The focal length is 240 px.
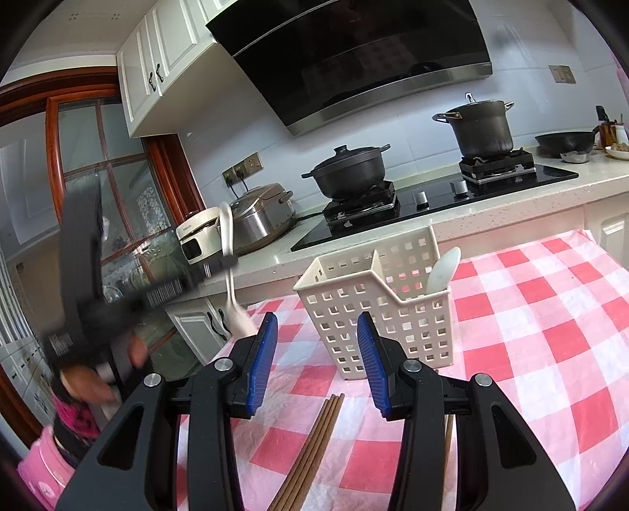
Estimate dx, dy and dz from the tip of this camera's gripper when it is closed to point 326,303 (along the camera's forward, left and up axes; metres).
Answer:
(0.109, -0.009, -0.006)

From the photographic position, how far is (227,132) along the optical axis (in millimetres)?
1099

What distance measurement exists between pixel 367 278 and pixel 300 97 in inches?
33.73

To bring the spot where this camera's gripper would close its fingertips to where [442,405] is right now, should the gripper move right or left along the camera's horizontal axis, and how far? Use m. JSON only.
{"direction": "right", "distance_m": 0.038}

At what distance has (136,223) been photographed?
1.05 metres

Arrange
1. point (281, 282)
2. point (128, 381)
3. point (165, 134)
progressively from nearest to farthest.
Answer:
point (128, 381) → point (281, 282) → point (165, 134)

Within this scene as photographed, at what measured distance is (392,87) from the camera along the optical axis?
0.70 metres

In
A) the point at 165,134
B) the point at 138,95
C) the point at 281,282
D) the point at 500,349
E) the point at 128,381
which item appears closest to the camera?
the point at 128,381

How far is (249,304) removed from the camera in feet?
2.29

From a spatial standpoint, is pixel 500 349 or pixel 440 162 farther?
pixel 440 162

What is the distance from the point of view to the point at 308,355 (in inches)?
14.37

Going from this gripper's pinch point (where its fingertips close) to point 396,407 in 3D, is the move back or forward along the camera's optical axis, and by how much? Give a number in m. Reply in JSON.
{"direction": "back", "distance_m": 0.064}

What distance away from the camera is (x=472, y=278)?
359 mm

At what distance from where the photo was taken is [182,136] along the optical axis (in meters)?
1.19

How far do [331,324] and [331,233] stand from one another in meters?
0.40

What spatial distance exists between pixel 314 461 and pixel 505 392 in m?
0.20

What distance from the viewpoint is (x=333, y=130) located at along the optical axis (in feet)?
3.10

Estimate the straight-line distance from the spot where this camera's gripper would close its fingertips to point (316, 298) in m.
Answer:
0.11

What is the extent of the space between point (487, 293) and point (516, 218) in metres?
0.18

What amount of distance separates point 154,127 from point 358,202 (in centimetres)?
118.9

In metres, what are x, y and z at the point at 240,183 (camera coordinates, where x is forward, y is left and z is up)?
(1.201, 0.401, 0.407)

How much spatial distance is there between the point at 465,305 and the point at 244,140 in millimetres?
1189

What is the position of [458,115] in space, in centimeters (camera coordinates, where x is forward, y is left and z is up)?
(49.6, -39.3, 39.8)

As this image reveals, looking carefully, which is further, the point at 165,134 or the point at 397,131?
the point at 165,134

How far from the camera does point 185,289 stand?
0.14m

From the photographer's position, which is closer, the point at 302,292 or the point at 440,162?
the point at 302,292

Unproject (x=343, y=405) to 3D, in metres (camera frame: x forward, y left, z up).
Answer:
(0.246, -0.032, -0.170)
